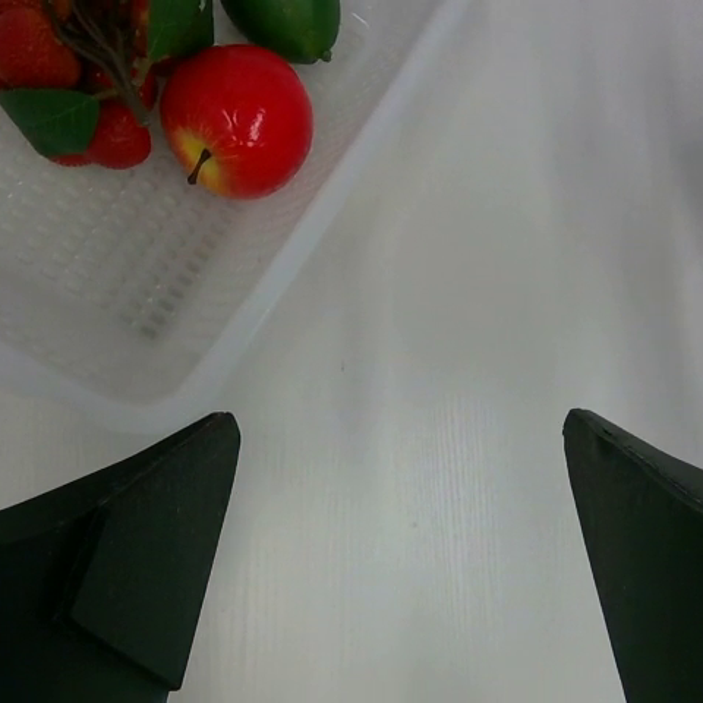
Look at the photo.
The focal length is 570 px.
Edge to edge, how wide is the fake food?
7.9 cm.
Tell me the distance from the camera to the translucent tub.
33.3 cm.
Distance from the fake food at (237, 120) to the translucent tub at (82, 280)?
13.4 cm.
What's the distance to the fake food from the camera position?
29.4 cm.
